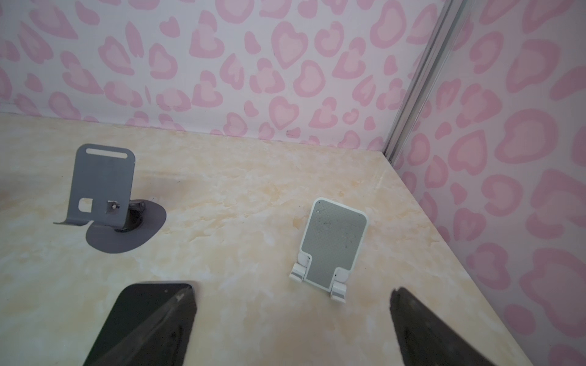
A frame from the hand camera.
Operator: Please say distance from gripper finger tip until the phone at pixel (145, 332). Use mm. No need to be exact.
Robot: 54 mm.
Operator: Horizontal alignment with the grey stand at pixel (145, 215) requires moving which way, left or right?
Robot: Left.
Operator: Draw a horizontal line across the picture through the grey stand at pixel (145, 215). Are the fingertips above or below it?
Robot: Below.
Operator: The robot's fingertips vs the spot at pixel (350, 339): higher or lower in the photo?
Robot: Higher.
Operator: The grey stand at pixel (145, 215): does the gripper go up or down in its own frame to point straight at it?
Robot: Down.
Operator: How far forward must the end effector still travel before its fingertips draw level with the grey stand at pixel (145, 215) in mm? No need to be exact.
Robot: 178 mm.
